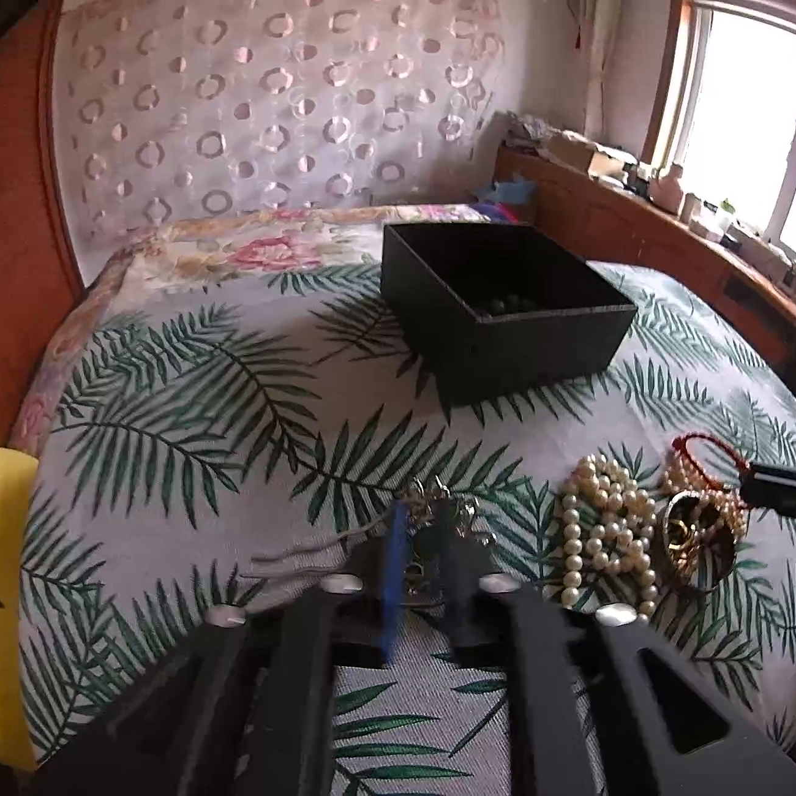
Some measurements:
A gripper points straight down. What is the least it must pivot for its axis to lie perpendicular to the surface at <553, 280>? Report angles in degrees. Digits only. 81
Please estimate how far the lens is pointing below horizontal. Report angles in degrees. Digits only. 45
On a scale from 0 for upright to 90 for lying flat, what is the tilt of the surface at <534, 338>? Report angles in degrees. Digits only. 0
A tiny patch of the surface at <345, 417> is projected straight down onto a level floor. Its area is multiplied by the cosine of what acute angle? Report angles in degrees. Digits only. 0
